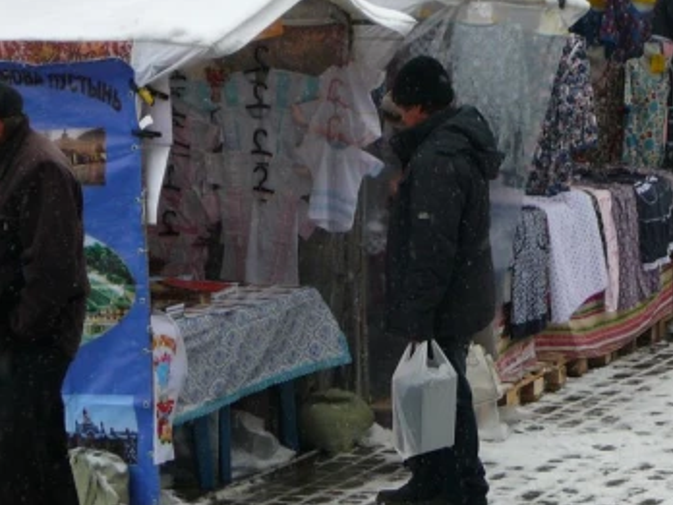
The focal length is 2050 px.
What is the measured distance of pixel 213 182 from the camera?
9.60 meters

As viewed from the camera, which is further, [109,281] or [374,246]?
[374,246]

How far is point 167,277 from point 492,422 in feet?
5.39

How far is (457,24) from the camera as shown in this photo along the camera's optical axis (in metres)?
9.53

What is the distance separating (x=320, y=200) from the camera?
9.21 meters

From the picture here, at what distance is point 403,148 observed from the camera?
7.88 metres

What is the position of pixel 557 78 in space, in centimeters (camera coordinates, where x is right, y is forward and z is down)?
(110, 1012, -86)

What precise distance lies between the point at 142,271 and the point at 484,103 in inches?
99.8

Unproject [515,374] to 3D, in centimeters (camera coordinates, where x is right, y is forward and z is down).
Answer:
(86, 985, 59)

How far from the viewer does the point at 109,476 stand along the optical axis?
7610 millimetres

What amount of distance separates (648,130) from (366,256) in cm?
277

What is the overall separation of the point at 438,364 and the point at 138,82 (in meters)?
1.54

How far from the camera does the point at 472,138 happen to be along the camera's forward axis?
7.78 meters

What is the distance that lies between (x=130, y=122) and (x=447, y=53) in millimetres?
2347

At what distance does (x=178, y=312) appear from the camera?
833cm

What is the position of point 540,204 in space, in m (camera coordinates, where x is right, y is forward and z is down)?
(1.00, 9.99, -0.24)

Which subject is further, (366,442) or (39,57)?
(366,442)

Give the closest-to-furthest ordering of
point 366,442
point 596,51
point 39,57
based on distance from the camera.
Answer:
point 39,57
point 366,442
point 596,51

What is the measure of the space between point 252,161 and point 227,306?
118 centimetres

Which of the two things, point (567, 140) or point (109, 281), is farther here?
point (567, 140)

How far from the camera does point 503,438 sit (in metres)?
9.14

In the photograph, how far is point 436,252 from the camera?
762 centimetres

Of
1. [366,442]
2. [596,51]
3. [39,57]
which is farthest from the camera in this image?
[596,51]
